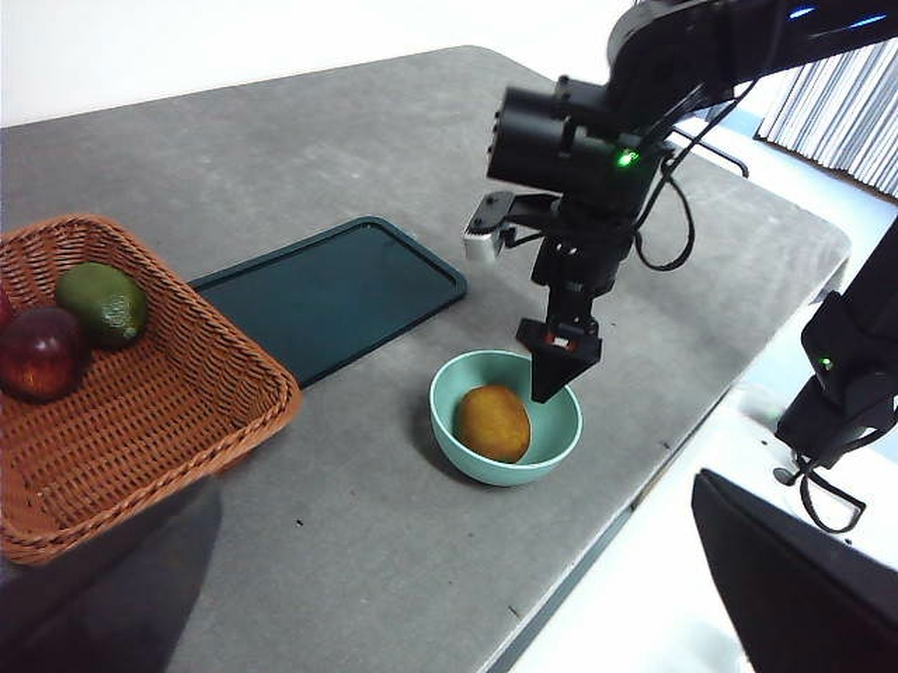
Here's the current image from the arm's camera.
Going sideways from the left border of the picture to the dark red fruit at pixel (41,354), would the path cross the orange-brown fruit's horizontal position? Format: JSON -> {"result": "no"}
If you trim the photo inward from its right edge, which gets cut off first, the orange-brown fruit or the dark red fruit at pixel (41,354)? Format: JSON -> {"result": "the orange-brown fruit"}
